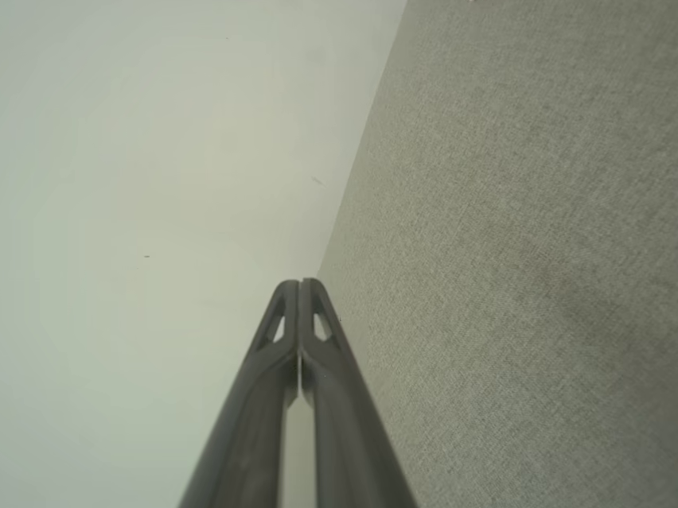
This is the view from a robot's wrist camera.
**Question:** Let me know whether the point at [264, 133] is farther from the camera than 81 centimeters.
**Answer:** No.

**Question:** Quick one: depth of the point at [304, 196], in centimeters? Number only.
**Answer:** 62.2

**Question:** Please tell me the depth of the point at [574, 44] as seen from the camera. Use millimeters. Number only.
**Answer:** 184

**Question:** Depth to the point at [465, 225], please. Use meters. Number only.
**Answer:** 0.231

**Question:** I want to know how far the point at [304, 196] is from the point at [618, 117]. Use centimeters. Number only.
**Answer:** 49.4

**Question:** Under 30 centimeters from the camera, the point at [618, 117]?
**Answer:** Yes.

